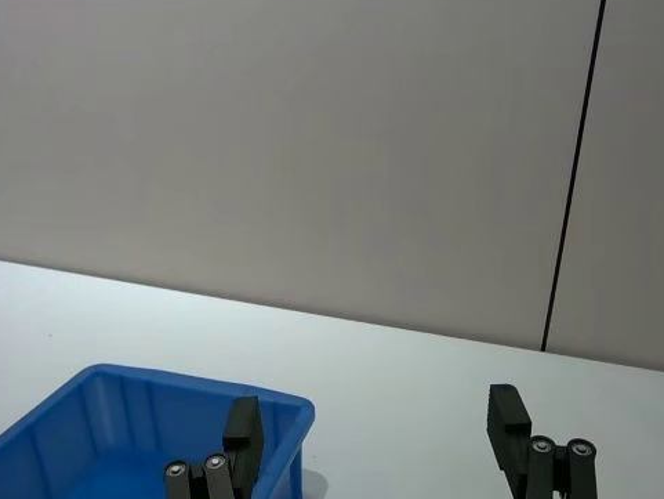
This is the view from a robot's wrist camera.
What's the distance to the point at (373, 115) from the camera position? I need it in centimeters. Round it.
53 cm

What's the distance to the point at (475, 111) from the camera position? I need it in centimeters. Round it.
50 cm

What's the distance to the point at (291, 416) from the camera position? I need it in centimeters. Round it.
36 cm

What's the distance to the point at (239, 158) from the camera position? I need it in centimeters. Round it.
59 cm

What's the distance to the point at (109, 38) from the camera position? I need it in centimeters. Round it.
59 cm

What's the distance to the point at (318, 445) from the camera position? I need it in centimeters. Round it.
42 cm

